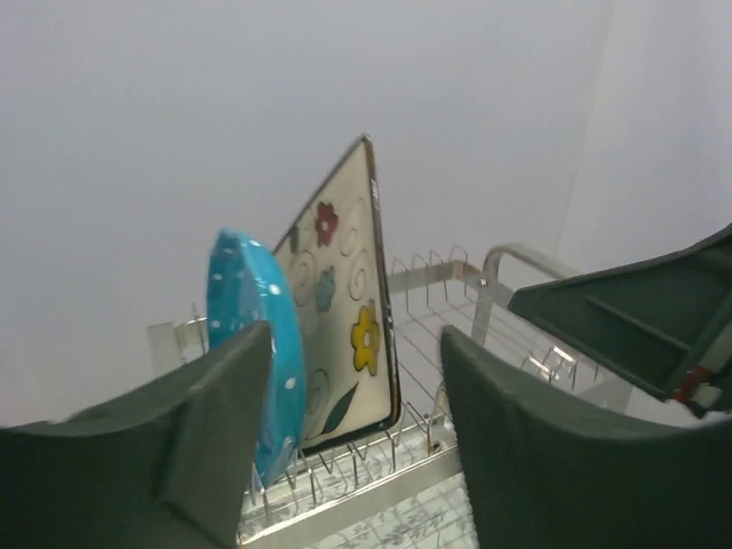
In this photo, of pixel (573, 129) and pixel (153, 261), the one closer to the camera is pixel (153, 261).
Comparing pixel (310, 108) and pixel (187, 470), the smaller distance from the camera belongs to pixel (187, 470).
Measured point to point, pixel (119, 383) and pixel (573, 129) are 75.0 centimetres apart.
The distance from the camera to pixel (380, 400) is 26.1 centimetres.
Relative to the camera, pixel (447, 296) sits at a depth of 73.5 centimetres.
The camera sees pixel (119, 383) at a depth of 52.4 centimetres.
Straight-line distance, pixel (153, 261) to pixel (447, 296): 44.8 centimetres.
